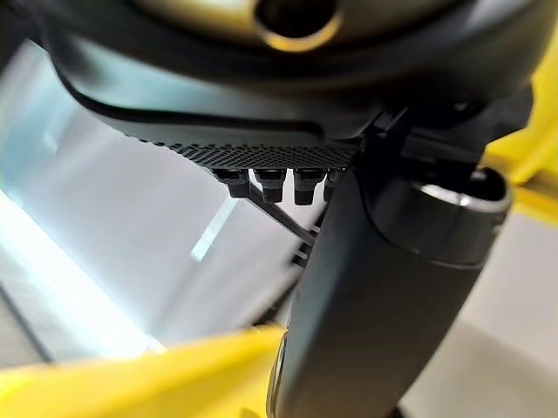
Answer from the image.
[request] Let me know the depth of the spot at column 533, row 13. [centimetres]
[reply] 3.7 centimetres or so.
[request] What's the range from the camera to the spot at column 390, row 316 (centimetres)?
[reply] The depth is 6.1 centimetres.
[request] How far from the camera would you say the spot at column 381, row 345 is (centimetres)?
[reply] Depth: 6.6 centimetres.
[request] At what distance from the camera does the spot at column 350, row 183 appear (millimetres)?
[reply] 59 millimetres or so.
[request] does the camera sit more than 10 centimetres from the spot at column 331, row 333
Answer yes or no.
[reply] No.
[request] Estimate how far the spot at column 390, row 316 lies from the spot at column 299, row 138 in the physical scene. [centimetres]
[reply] Straight line: 4.7 centimetres.
